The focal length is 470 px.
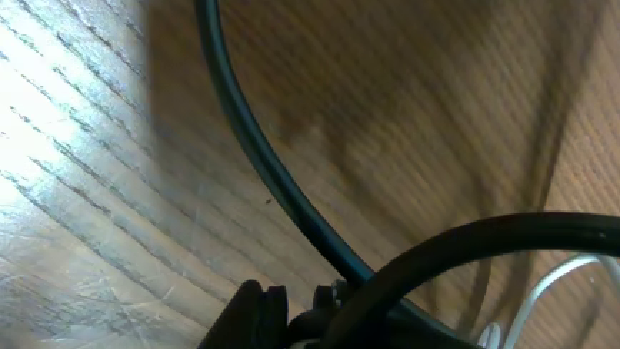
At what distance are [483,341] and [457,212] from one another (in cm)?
6.3

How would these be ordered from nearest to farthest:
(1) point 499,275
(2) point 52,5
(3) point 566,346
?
(2) point 52,5
(1) point 499,275
(3) point 566,346

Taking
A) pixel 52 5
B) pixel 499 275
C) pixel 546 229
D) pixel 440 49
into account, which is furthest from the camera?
pixel 499 275

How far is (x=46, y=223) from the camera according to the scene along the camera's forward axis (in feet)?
0.384

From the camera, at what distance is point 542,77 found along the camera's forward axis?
5.35 inches

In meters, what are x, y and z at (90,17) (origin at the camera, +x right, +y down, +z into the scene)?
(-0.048, -0.034, 0.098)

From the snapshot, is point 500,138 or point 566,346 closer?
point 500,138

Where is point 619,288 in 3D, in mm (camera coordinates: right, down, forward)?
(124, 45, 191)

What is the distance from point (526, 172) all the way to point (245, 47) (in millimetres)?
99

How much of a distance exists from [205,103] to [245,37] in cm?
1.9

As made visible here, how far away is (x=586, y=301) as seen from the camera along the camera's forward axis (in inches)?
7.45

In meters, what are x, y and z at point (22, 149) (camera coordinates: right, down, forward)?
(-0.068, -0.006, 0.107)

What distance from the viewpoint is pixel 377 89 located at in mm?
124

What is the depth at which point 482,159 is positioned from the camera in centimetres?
14.3

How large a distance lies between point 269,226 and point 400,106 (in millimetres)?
50

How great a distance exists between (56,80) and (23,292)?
6.0cm

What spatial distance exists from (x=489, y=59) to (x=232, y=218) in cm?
8.4

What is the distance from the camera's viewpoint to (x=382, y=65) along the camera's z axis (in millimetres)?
121

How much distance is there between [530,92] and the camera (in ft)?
0.449

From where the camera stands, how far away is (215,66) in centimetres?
10.8

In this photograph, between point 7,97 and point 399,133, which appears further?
point 399,133

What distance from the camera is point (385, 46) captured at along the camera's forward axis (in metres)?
0.119

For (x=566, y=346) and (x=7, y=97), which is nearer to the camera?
(x=7, y=97)
